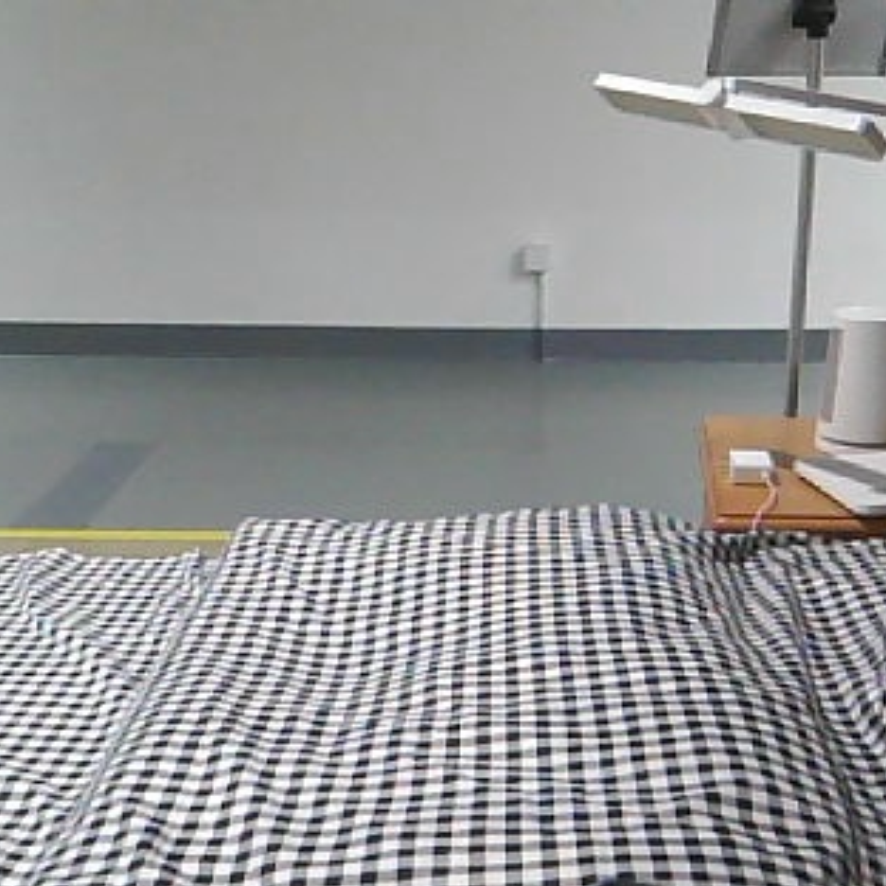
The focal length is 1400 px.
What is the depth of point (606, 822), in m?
0.869
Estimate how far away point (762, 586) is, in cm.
135.0
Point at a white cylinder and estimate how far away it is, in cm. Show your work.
Position in the image: (870, 376)
Endpoints: (865, 447), (875, 311)
Size in the image = sqrt((875 - 865)^2 + (447 - 311)^2) = 136 px
Real size: about 18.3 cm
Depth = focal length * real size / size in the image = 1400 * 18.3 / 136 = 188.4 cm
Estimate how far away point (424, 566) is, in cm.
131.3
